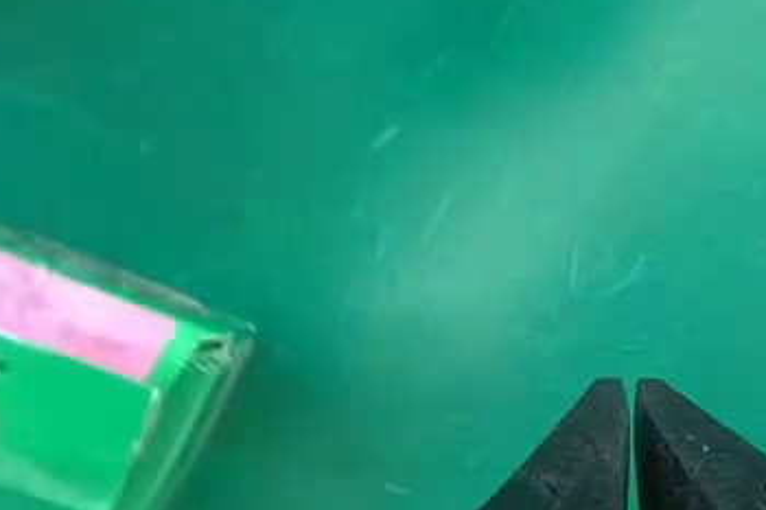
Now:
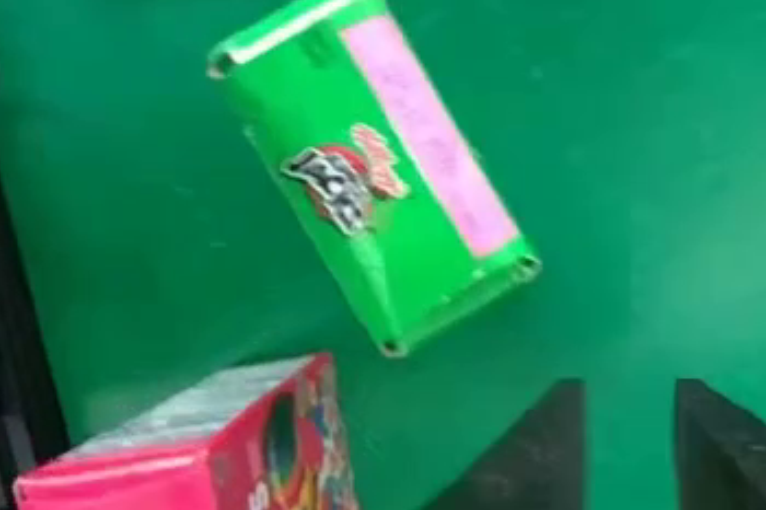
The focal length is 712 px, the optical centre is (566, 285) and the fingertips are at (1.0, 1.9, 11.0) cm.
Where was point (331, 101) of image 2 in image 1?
out of view
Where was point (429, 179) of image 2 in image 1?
[14, 332]
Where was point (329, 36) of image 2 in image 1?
out of view
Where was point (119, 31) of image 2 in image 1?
out of view
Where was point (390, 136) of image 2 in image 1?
out of view
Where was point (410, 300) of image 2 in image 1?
[99, 476]
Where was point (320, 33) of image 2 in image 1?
out of view
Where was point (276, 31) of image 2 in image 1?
out of view
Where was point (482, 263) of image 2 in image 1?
[155, 381]
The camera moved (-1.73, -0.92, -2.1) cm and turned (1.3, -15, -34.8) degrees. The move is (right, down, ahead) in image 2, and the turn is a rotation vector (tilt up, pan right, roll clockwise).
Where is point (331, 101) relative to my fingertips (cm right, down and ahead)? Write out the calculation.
Same point in image 1: out of view, so can't triangulate
Depth ≈ 14.5 cm
Right of the camera = (x - centre x) × depth / focal length = (331 - 566) × 14.5 / 712 = -4.8 cm
Down from the camera = (y - centre y) × depth / focal length = (101 - 285) × 14.5 / 712 = -3.7 cm
From the fingertips = (right, down, depth) - fingertips = (-4.8, -3.7, 14.5) - (1.0, 1.9, 11.0) = (-5.8, -5.6, 3.5) cm
Would closing now pinch that exact spot? no
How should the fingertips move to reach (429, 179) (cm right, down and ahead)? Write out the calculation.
Same point in image 1: (14, 332)
Lens distortion: small
Without the rotation = (14, 332) rotated by (-1.3, 15, 34.8) degrees = (314, 112)
Disparity in x = 314 - 429 = -115 px
Pixels from centre = 314 - 566 = -252 px
Depth = (focal length × move right - pixels from centre × move ahead) / disparity = (712 × (-1.73) - (-252) × (-2.1)) / (-115) = (-1231.76 - 529.2) / (-115) = -1760.96 / (-115) = 15.3 cm
Right of the camera = (x - centre x) × depth / focal length = (429 - 566) × 15.3 / 712 = -2.9 cm
Down from the camera = (y - centre y) × depth / focal length = (179 - 285) × 15.3 / 712 = -2.3 cm
From the fingertips = (right, down, depth) - fingertips = (-2.9, -2.3, 15.3) - (1.0, 1.9, 11.0) = (-3.9, -4.2, 4.3) cm
Would closing now pinch that exact spot? no
